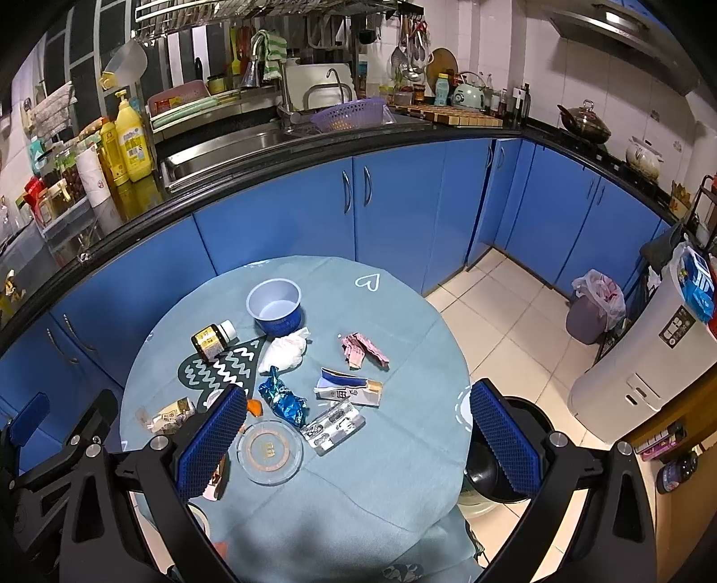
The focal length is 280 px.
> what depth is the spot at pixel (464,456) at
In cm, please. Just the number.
28.3
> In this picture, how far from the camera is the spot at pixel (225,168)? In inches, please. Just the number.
17.8
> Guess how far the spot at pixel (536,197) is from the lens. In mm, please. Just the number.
1141
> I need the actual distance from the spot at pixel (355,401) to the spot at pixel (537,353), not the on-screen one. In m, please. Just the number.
1.094
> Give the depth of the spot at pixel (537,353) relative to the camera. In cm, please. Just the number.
105.1
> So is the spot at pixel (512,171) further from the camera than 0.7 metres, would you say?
yes
